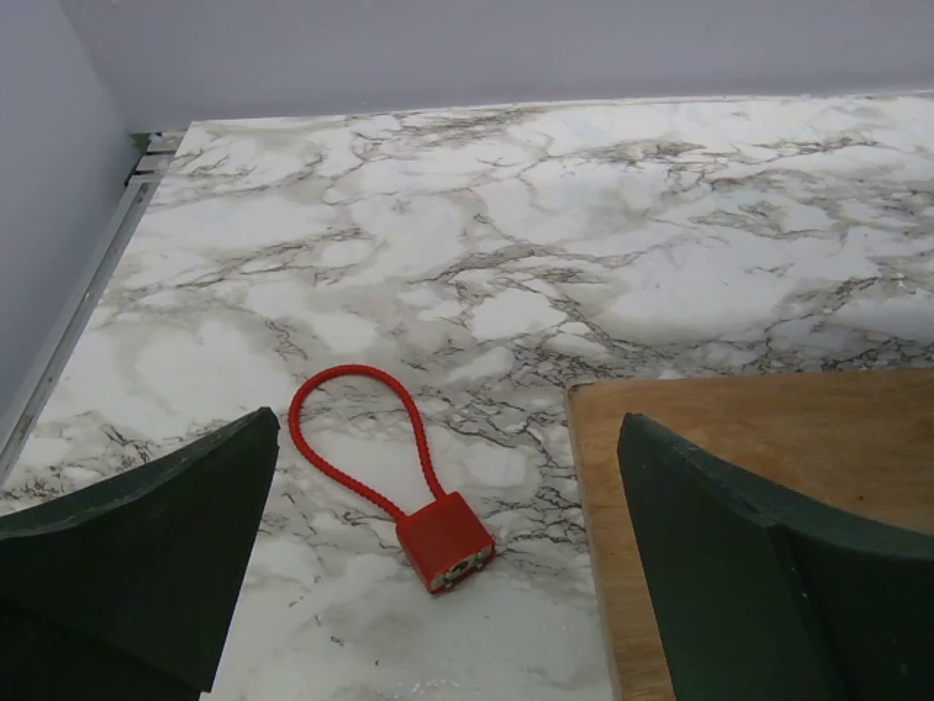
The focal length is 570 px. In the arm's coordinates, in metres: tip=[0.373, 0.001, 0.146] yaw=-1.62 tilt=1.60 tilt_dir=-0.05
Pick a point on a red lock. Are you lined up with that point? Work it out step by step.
Red lock: pixel (445, 541)
Where the gripper would land if it went straight down: (461, 600)
Error right in the picture ≈ -0.006 m
Error up in the picture ≈ 0.018 m
Picture right, in the arm's axes = (cos(yaw), sin(yaw)) = (cos(-1.62), sin(-1.62)) = (-0.049, -0.999)
Picture up, in the arm's axes = (-sin(yaw), cos(yaw)) = (0.999, -0.049)
Move = error right * picture right + error up * picture up = -0.006 * (-0.049, -0.999) + 0.018 * (0.999, -0.049) = (0.018, 0.005) m
New position = tip + move = (0.373, 0.001) + (0.018, 0.005) = (0.391, 0.006) m
Length of the move = sqrt(0.018^2 + 0.005^2) = 0.019 m
Lined up (within 0.02 m)? 0.019 < 0.02, so yes
